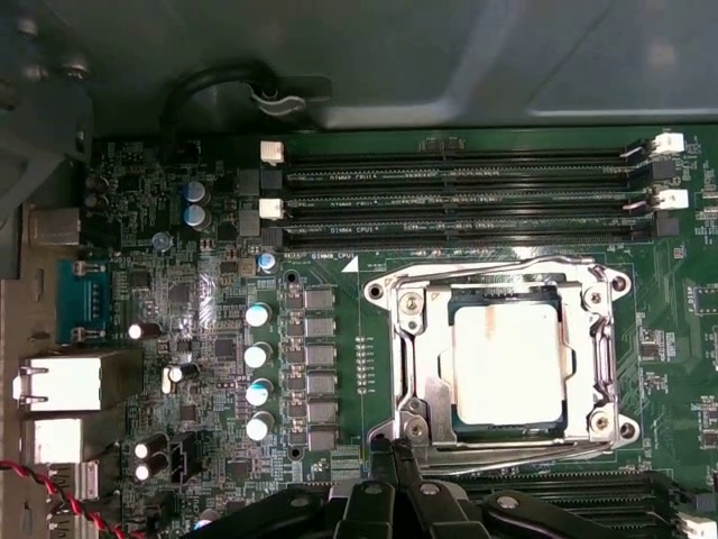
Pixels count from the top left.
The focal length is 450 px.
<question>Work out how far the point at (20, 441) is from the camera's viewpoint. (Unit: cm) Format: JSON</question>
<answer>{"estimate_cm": 13.9}</answer>
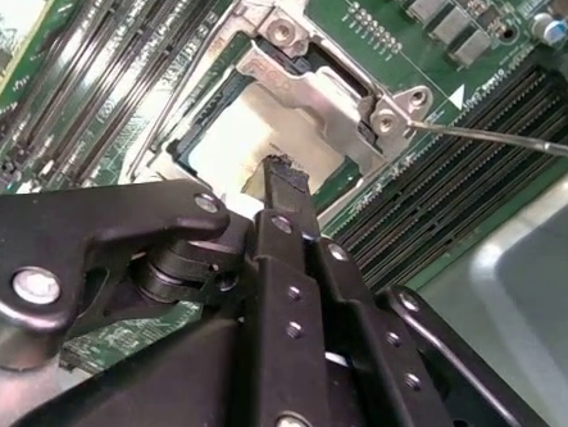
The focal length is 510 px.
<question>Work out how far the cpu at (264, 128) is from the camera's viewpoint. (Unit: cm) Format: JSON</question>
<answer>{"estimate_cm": 17.0}</answer>
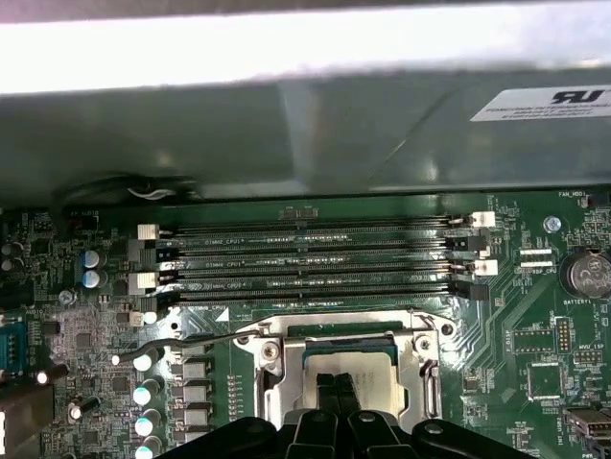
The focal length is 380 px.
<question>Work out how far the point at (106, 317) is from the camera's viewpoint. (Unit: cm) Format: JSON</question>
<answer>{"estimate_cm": 17.6}</answer>
